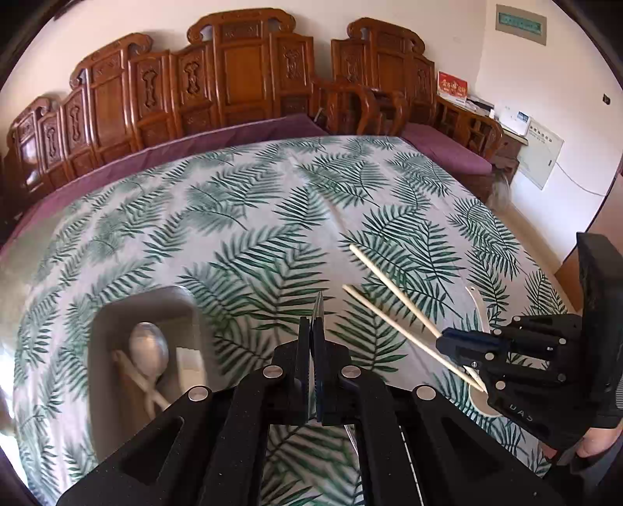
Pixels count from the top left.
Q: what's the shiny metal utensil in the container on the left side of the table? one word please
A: spoon
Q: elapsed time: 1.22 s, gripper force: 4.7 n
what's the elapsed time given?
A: the elapsed time is 1.22 s.
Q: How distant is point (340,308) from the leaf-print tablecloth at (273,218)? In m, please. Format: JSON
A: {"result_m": 0.165}
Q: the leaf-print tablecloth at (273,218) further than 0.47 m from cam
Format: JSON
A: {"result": false}
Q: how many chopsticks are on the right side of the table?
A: there are two chopsticks.
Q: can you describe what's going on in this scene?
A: a round table with a patterned cloth sits in a room with carved wooden seating along the wall. on it are a grey tray with utensils inside and a pair of chopsticks, with a light-coloured spoon near the right edge. black gripper parts show at the bottom and right, and part of a person's hand is visible at the right edge.
